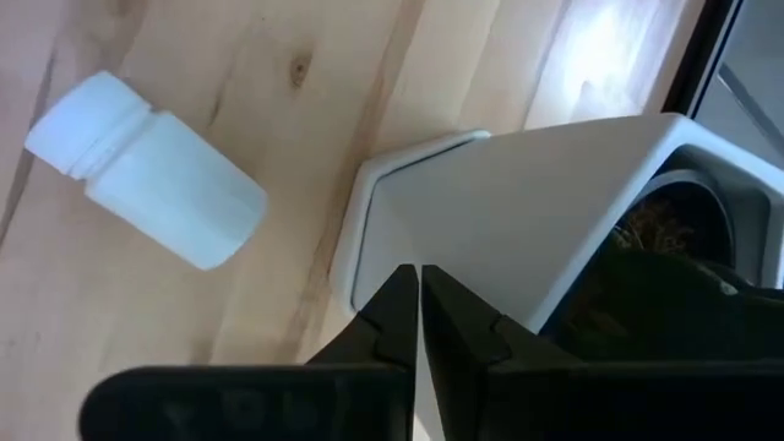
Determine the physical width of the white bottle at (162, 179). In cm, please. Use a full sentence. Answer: The physical width of the white bottle at (162, 179) comes out to 3.8 cm.
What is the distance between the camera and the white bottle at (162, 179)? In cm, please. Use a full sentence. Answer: Along the camera's viewing axis, the white bottle at (162, 179) is 13.3 cm out.
